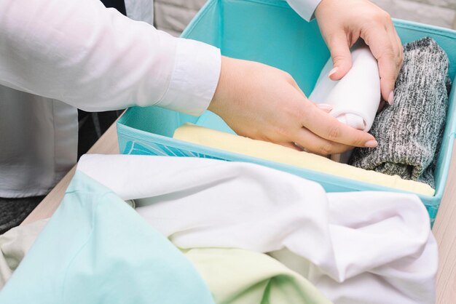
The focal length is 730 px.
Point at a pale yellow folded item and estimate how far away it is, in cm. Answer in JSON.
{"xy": [293, 158], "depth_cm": 69.8}
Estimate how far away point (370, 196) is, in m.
0.61
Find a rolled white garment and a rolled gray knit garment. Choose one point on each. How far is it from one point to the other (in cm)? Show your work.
Rolled white garment: pixel (352, 90), depth ~ 76.6 cm
Rolled gray knit garment: pixel (411, 117), depth ~ 73.9 cm
Offset across the image ~ 6.3 cm
Depth offset = 76.6 - 73.9 = 2.7 cm
Distance = sqrt(offset across the image**2 + depth offset**2) = sqrt(6.3**2 + 2.7**2) = 6.9 cm
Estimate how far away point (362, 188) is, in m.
0.63
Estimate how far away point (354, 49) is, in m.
0.85
